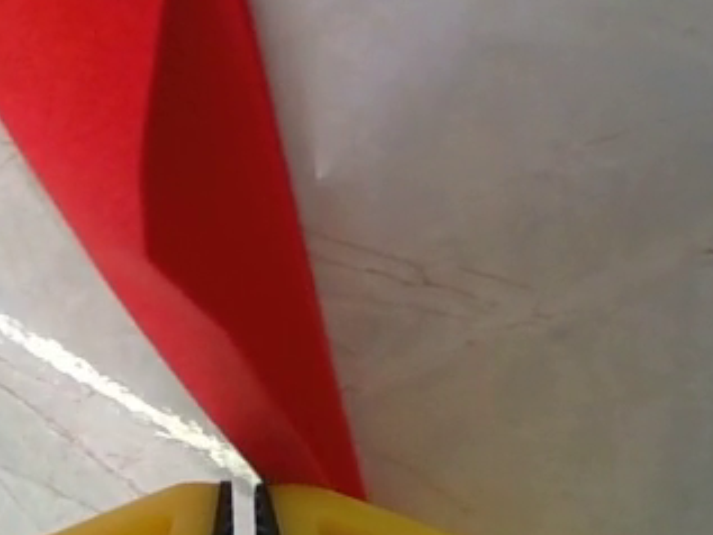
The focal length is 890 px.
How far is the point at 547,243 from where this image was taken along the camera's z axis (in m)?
0.08

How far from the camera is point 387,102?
0.08 metres

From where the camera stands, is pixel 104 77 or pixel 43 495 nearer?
pixel 104 77

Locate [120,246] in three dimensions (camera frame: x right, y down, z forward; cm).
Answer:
(-2.5, -0.2, 9.0)

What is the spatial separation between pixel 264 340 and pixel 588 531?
3.5 cm

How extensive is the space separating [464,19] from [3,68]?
0.154 ft

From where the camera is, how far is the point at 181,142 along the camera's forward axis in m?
0.08

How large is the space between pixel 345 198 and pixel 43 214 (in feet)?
0.12

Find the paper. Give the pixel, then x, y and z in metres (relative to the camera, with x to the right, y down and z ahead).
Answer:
[120,34], at (-0.022, -0.022, 0.079)

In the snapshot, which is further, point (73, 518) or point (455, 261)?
point (73, 518)

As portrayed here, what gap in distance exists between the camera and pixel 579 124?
0.235 ft

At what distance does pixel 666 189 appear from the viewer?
2.83 inches

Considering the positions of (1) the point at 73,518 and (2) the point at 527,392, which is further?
(1) the point at 73,518

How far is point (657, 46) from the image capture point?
67 mm

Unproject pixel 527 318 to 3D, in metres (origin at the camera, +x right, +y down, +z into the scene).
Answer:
(0.015, 0.004, 0.081)

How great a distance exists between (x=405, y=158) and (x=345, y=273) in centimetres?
1.3

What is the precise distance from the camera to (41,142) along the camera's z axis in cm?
8.8

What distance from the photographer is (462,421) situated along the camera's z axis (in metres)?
0.09
